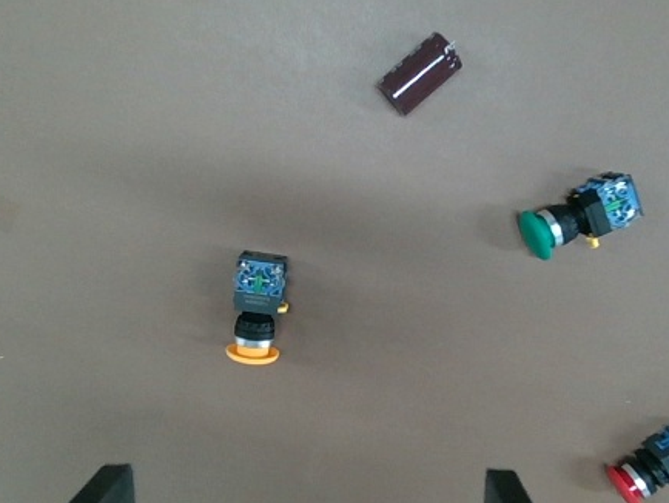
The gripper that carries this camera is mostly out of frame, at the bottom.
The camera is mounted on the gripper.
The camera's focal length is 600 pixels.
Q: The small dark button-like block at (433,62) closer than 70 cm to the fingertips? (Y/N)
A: Y
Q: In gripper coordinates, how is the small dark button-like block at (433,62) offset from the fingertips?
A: right 6.6 cm; up 16.5 cm; forward 24.6 cm
